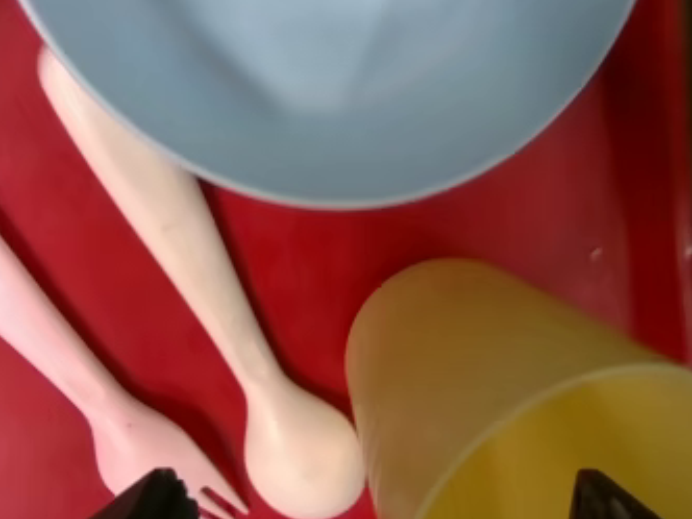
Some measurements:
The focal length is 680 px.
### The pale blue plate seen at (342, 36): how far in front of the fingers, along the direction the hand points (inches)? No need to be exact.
Approximately 4 in.

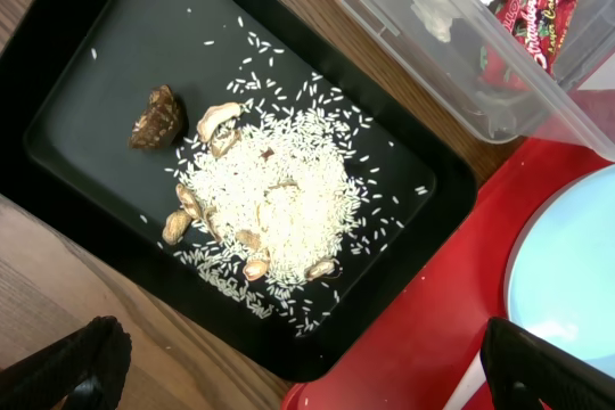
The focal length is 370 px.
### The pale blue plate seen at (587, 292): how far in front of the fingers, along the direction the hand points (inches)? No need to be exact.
Approximately 6 in.

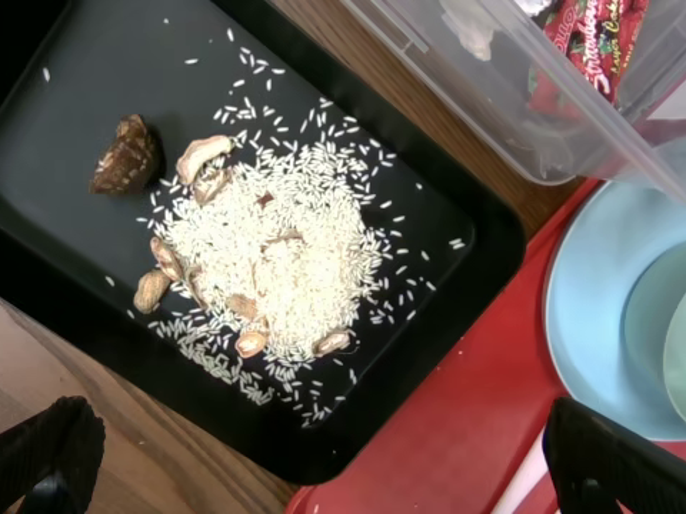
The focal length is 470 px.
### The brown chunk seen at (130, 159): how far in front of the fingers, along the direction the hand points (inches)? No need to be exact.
Approximately 6 in.

